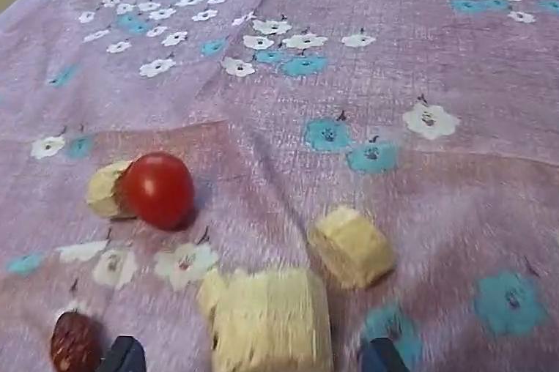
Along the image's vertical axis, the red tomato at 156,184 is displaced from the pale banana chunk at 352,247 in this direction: up.
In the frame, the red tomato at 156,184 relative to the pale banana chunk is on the left.
